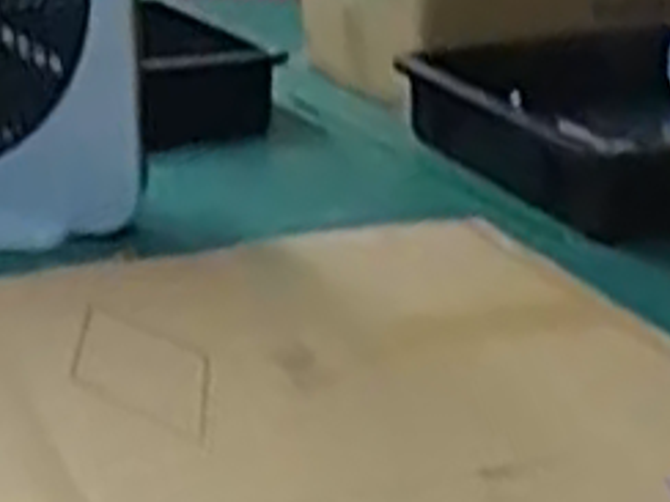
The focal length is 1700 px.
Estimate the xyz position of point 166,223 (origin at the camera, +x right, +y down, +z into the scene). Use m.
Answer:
(-0.140, -0.023, 1.413)

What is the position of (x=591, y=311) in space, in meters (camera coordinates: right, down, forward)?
(0.174, 0.041, 1.185)

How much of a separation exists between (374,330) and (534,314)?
4.46 inches

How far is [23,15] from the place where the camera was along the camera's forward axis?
139.2 cm

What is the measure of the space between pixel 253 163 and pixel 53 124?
329 millimetres

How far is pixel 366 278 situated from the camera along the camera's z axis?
122.0 cm

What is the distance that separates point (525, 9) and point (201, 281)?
65.8cm

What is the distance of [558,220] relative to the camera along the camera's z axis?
138.0 cm

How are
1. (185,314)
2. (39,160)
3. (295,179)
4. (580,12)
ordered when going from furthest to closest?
1. (580,12)
2. (295,179)
3. (39,160)
4. (185,314)

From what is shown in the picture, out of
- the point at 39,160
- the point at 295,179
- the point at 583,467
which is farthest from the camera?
the point at 295,179

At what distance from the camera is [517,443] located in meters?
0.97

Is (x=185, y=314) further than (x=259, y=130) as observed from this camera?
No

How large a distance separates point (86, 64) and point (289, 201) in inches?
11.79

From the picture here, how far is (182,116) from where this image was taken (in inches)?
62.63

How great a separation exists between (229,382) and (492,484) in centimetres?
20.7

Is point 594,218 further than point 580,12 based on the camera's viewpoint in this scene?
No

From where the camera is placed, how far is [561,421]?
98.6 centimetres

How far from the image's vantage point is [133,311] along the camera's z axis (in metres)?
1.15

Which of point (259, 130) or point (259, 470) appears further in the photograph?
point (259, 130)

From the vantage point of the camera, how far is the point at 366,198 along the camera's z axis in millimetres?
1562

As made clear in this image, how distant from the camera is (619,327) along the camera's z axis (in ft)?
3.77

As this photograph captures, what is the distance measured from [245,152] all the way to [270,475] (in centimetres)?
71.8

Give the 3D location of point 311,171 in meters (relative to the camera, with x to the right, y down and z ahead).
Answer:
(-0.022, -0.075, 1.603)
